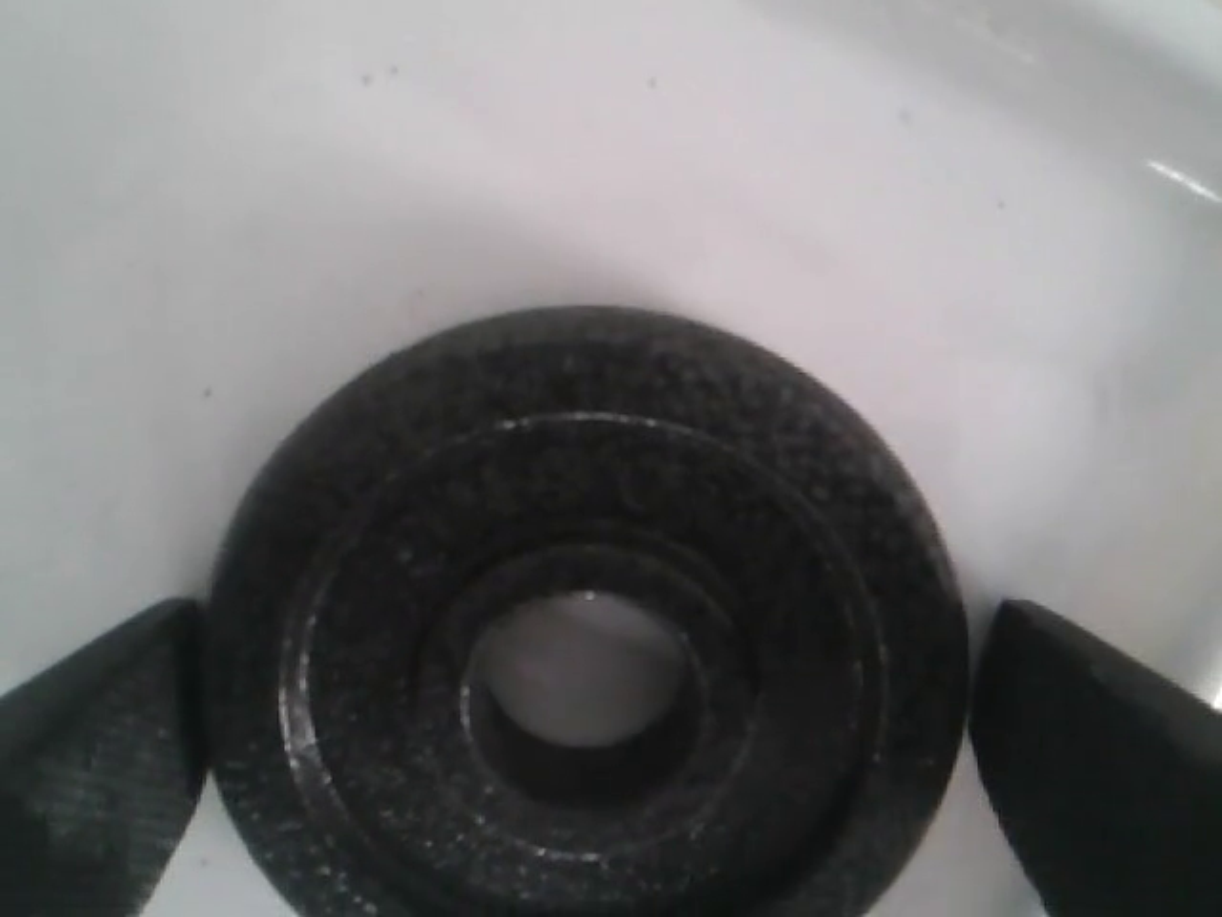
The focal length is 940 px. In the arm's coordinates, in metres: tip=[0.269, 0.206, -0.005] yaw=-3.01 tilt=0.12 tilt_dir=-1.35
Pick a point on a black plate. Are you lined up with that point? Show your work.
Black plate: pixel (764, 572)
Going straight down, the gripper lands at: (603, 668)
Gap right in the picture ≈ 0.018 m
Gap up in the picture ≈ 0.020 m
Picture right, in the arm's axes = (cos(yaw), sin(yaw)) = (cos(-3.01), sin(-3.01)) = (-0.991, -0.131)
Picture up, in the arm's axes = (-sin(yaw), cos(yaw)) = (0.131, -0.991)
Move = gap right · picture right + gap up · picture up = 0.018 · (-0.991, -0.131) + 0.020 · (0.131, -0.991) = (-0.015, -0.022) m
New position = tip + move = (0.269, 0.206) + (-0.015, -0.022) = (0.254, 0.184) m
Distance to move = √((-0.015)² + (-0.022)²) = 0.027 m
Lined up (within 0.02 m)? 0.027 ≥ 0.02, so no
